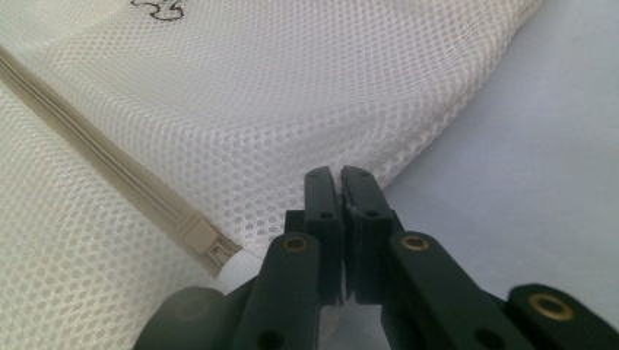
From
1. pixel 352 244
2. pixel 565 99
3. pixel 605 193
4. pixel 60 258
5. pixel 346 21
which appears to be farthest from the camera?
pixel 346 21

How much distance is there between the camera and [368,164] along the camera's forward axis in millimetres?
117

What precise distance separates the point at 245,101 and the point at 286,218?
0.315 ft

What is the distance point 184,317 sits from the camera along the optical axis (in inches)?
2.12

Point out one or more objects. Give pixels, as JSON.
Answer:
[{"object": "mesh", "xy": [292, 88]}]

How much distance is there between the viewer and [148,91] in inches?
6.82

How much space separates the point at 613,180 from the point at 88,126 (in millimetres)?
230

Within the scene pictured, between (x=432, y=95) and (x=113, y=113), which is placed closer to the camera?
(x=432, y=95)

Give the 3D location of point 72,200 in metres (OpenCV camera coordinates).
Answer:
(-0.087, 0.010, 0.116)

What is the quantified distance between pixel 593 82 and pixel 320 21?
139 millimetres

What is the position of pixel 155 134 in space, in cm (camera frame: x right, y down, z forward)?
(-6.7, -1.7, 13.7)

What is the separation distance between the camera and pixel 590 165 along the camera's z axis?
0.410 feet

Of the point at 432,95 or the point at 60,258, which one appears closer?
the point at 60,258

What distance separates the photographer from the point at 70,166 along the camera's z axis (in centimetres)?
13.2

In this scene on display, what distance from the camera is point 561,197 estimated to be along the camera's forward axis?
120mm

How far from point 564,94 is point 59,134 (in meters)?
0.24

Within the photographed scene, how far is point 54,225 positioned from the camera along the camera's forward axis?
0.356 feet

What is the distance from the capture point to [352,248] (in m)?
0.08
